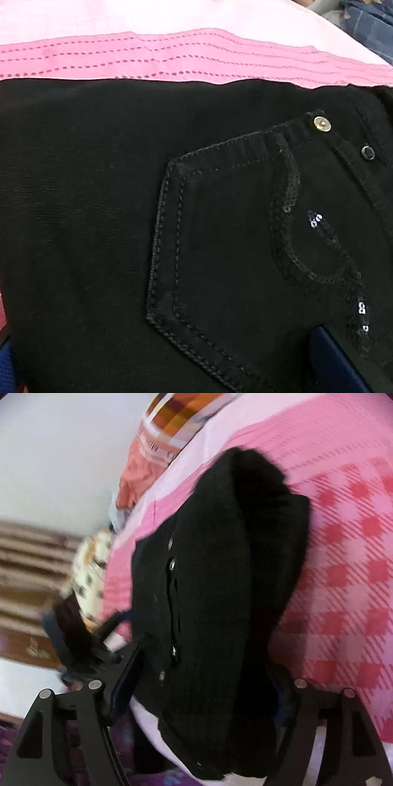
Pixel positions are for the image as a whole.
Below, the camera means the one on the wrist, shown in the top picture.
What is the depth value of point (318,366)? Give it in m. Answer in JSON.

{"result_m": 0.09}

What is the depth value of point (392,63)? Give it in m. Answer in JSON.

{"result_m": 0.62}

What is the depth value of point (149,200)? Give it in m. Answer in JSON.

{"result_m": 0.11}

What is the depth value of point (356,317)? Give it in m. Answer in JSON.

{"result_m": 0.11}

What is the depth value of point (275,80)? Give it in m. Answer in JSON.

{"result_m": 0.28}

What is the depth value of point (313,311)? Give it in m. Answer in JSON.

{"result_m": 0.11}

